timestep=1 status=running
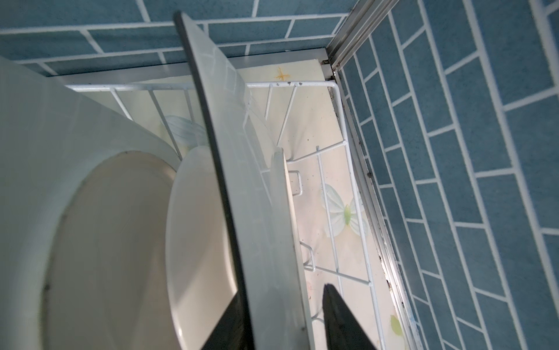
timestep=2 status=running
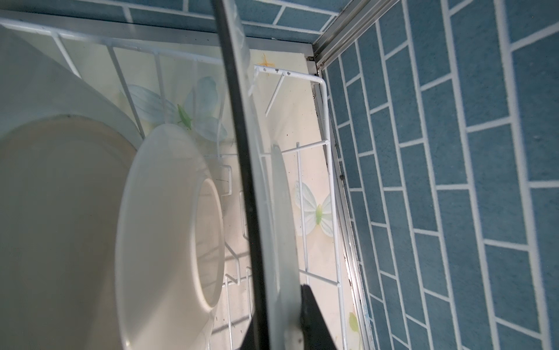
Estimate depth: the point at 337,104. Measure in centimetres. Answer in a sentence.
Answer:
The range from the camera to the point at 337,104 is 40.1 centimeters.
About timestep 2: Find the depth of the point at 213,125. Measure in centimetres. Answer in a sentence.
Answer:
The estimated depth of the point at 213,125 from the camera is 26.4 centimeters.
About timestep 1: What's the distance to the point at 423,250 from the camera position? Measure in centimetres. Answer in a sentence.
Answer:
The distance from the camera to the point at 423,250 is 34.5 centimeters.
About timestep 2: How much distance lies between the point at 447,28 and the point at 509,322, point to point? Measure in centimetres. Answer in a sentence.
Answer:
A string stretched from the point at 447,28 to the point at 509,322 would measure 32.9 centimeters.
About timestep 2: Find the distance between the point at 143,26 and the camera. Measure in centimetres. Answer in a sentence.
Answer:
The point at 143,26 sits 24.9 centimeters from the camera.
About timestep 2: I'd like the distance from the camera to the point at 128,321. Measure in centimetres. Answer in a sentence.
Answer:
Measured from the camera, the point at 128,321 is 8.1 centimeters away.
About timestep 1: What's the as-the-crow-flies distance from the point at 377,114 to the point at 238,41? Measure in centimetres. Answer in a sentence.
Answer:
The point at 377,114 and the point at 238,41 sit about 26.0 centimeters from each other.
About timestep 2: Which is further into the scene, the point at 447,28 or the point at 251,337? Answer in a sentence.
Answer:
Comparing the point at 251,337 and the point at 447,28, the more distant object is the point at 447,28.
